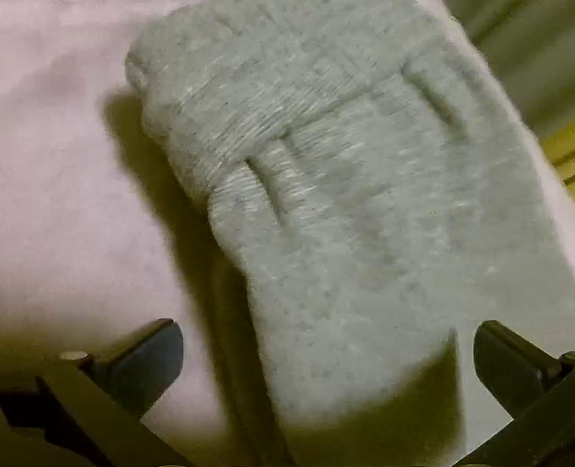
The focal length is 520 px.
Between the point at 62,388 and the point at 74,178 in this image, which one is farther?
the point at 74,178

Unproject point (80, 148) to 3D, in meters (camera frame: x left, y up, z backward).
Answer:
(0.069, 0.028, -0.161)

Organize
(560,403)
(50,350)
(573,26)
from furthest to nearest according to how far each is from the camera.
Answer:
(573,26), (50,350), (560,403)

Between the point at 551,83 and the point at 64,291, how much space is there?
3.800 feet

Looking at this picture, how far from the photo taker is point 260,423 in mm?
155

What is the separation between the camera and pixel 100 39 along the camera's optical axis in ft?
0.591

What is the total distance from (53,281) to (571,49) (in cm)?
115.1

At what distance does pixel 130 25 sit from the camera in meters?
0.193

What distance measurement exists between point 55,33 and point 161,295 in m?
0.103

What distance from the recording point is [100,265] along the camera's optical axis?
15.2 centimetres

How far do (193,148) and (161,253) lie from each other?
0.127 ft

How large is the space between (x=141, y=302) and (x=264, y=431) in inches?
2.17

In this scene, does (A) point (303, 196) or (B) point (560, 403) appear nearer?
(B) point (560, 403)

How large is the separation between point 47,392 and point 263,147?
0.097 m

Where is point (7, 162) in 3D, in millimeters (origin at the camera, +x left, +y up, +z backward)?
(87, 21, -143)

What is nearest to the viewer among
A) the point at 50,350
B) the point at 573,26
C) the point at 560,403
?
the point at 560,403

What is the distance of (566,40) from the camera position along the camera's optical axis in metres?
0.961

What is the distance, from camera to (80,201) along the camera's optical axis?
15.5 cm

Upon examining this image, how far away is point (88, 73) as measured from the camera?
17.2 cm

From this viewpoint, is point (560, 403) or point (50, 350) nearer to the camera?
point (560, 403)

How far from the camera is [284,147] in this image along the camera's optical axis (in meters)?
0.158

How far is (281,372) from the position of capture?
142 mm

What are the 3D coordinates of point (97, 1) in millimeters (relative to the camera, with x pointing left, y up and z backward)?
(78, 92, -185)
